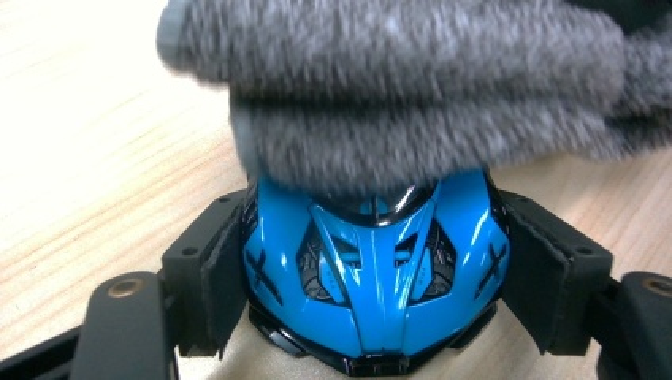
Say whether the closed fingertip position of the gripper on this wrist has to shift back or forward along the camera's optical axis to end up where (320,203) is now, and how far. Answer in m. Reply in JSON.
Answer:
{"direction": "back", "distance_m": 0.035}

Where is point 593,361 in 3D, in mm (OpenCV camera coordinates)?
(62, 41, 82)

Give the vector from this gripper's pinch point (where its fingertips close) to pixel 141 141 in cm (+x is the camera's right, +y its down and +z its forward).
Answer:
(-8.4, -2.6, 1.7)

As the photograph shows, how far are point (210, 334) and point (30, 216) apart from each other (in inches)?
3.74

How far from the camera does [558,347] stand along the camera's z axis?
0.068 m

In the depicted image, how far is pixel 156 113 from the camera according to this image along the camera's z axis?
0.137m

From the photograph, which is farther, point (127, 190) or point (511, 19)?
point (127, 190)

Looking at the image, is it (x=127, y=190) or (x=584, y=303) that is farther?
(x=127, y=190)

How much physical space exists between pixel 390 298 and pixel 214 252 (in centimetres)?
3.7

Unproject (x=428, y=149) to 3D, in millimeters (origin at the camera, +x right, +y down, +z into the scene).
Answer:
(19, -8, 70)

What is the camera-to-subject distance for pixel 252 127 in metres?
0.073

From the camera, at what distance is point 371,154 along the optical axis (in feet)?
0.225

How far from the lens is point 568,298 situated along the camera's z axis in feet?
0.212

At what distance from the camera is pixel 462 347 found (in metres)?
0.091

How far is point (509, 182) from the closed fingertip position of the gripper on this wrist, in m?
0.053

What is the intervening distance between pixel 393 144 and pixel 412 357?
0.146 feet

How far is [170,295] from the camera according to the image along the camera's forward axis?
0.209 ft

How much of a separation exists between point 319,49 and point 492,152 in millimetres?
46

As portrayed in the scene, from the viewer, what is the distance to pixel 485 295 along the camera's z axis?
0.074 metres

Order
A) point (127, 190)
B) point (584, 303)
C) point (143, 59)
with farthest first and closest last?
1. point (143, 59)
2. point (127, 190)
3. point (584, 303)

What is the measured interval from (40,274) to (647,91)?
177 mm

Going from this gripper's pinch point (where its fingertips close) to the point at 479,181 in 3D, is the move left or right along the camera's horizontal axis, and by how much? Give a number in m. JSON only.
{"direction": "right", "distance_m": 0.024}

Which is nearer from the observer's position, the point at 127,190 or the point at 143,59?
the point at 127,190

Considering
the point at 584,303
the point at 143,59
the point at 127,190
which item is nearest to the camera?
the point at 584,303

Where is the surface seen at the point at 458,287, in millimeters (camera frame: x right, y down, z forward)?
(26, 21, 73)

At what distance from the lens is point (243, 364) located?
3.64 inches
